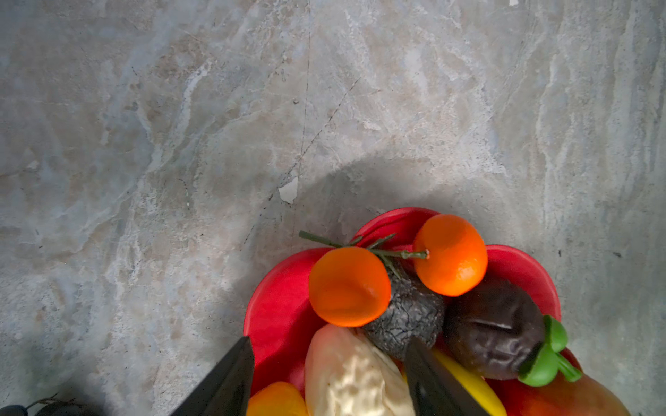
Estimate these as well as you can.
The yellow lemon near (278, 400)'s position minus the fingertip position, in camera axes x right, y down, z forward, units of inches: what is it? -1.2, 2.4, 2.0
